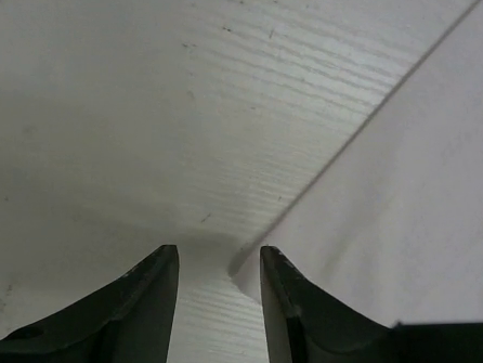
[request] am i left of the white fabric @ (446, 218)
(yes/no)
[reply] yes
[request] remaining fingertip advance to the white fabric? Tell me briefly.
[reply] 0.030 metres from the fingertips.
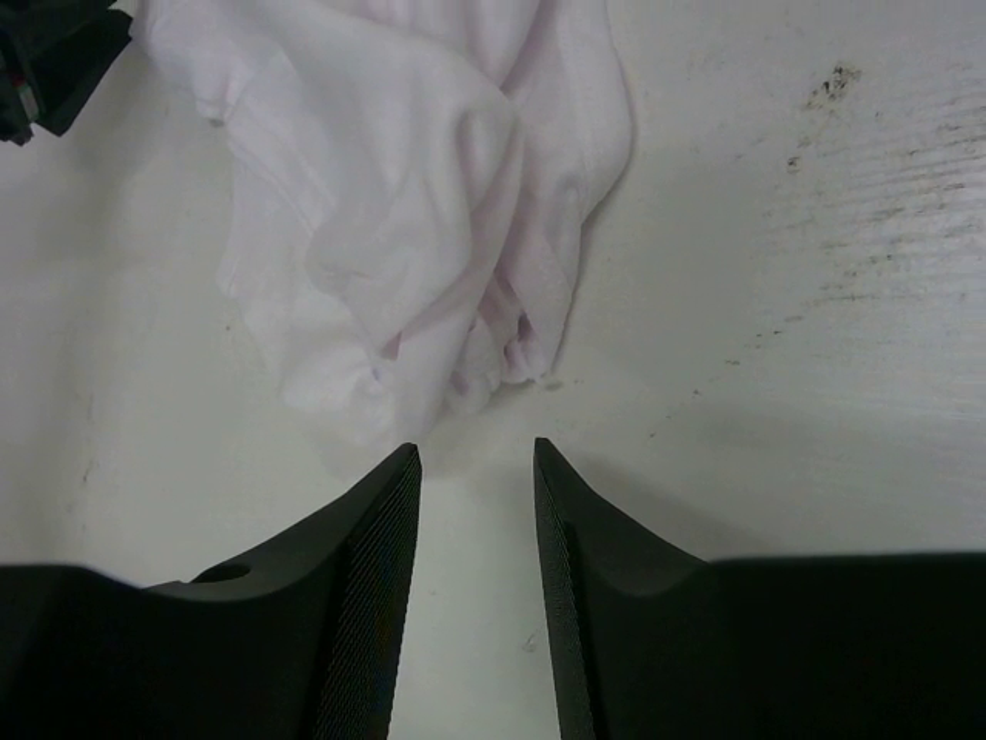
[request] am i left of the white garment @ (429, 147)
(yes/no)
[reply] no
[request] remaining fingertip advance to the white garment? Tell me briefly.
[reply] 0.051 metres from the fingertips.
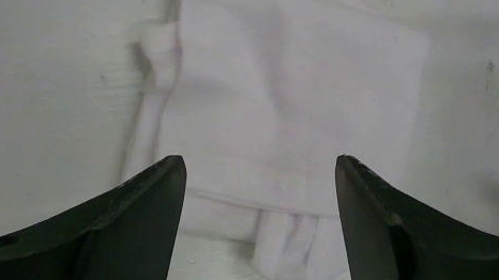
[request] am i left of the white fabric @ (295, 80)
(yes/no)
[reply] yes
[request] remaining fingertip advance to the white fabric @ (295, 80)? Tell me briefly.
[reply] 0.098 metres from the fingertips.
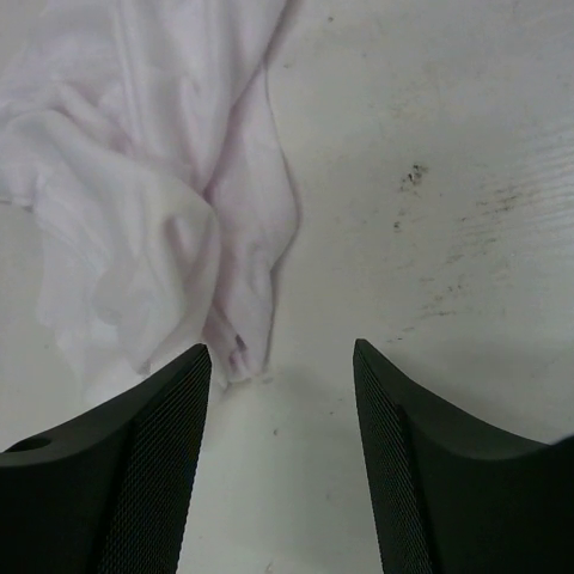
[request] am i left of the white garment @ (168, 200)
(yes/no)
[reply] no
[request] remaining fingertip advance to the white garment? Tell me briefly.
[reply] 0.049 metres from the fingertips.
